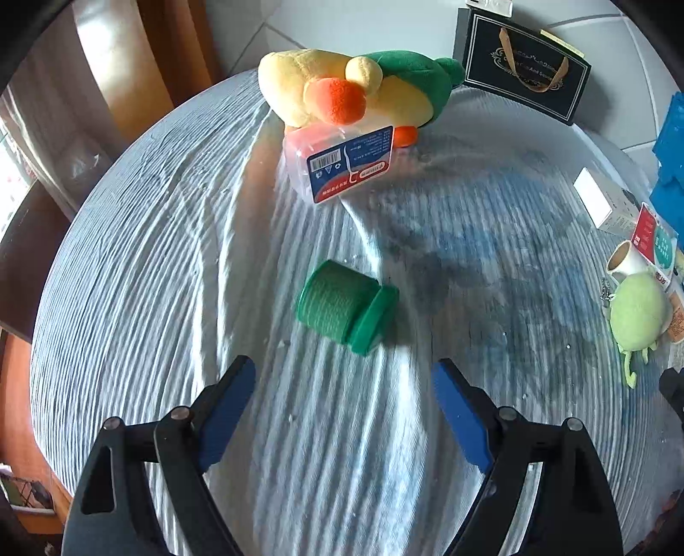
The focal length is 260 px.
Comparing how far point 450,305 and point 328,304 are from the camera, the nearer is point 328,304.
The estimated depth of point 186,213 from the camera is 8 inches.
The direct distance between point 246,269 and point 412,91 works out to 8 inches.
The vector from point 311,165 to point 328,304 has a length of 4 inches.
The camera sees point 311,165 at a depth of 6 inches.
